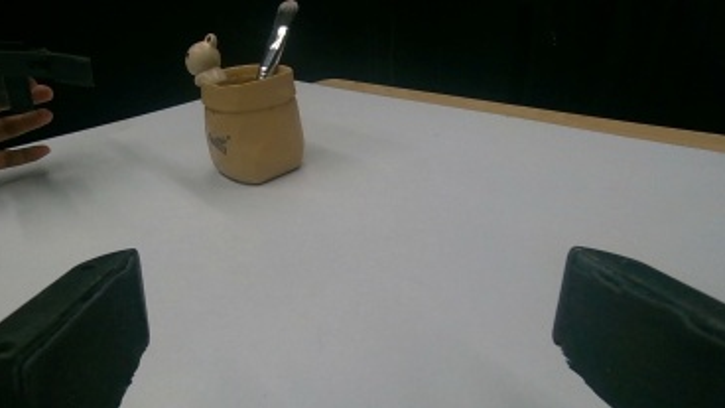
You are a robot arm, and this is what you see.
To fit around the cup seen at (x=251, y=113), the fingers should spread 74 mm.
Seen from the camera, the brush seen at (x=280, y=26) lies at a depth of 332 mm.
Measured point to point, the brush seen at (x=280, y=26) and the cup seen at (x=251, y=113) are 80 mm apart.
